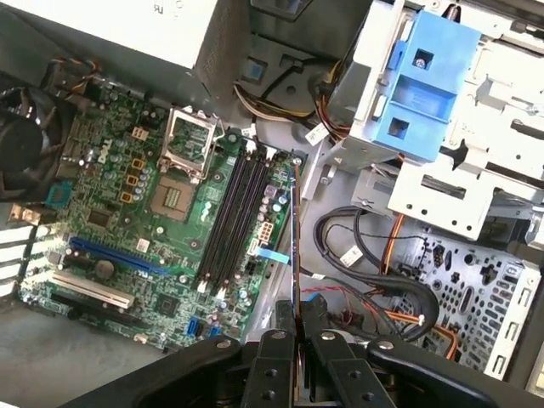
What would you say the width of the blue drive bracket located at (x=429, y=64) is in inches? Return JSON.
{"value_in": 1.7}
Figure out the length of the blue drive bracket located at (x=429, y=64). Report lengths in inches. Return JSON.
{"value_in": 3.3}
i need the depth for the blue drive bracket located at (x=429, y=64)
Report lengths in inches. Return JSON.
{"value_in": 7.8}
